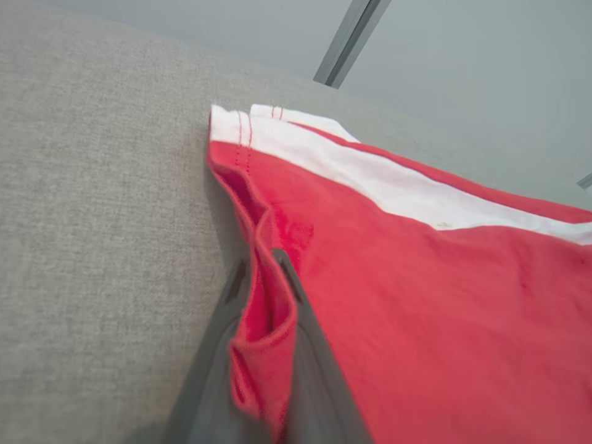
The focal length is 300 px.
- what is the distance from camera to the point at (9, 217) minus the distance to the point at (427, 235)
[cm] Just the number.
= -8.2
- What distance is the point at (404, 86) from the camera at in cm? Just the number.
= 66.1
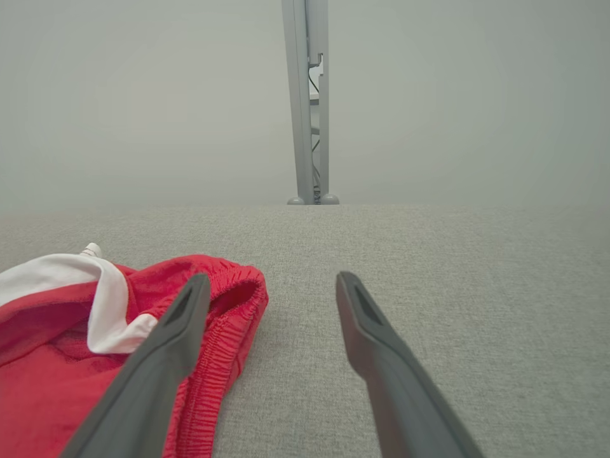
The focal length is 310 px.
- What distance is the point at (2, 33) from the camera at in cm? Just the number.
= 55.9
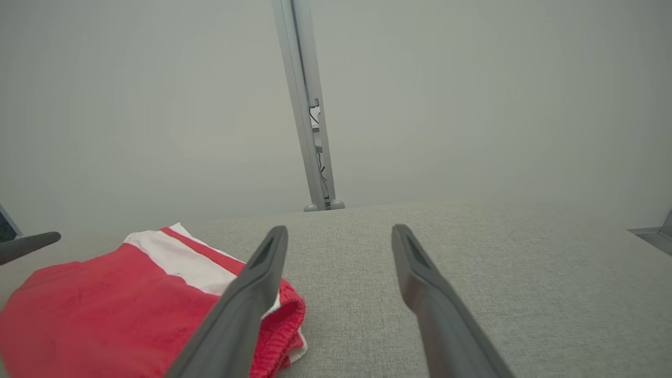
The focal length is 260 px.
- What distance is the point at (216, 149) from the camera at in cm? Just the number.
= 65.1
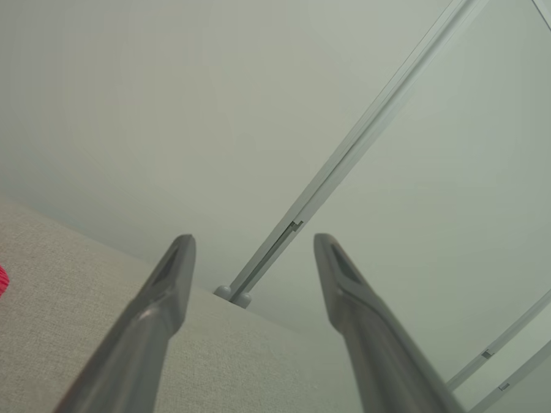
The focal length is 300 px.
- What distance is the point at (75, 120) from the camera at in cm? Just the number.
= 58.0
